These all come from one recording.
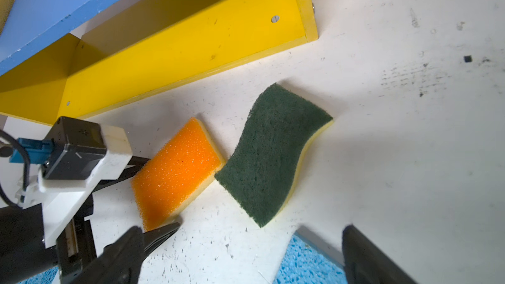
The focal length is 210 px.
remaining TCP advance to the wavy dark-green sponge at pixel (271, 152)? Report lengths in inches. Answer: approx. 3.9 in
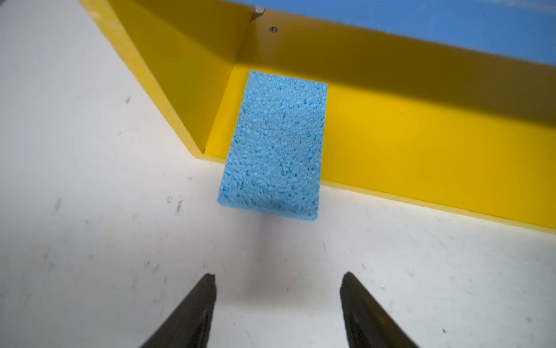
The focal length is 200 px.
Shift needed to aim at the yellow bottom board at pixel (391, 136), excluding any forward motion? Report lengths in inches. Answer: right by 4.4 in, up by 1.2 in
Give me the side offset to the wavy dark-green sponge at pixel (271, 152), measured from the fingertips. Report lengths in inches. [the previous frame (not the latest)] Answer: right by 1.0 in
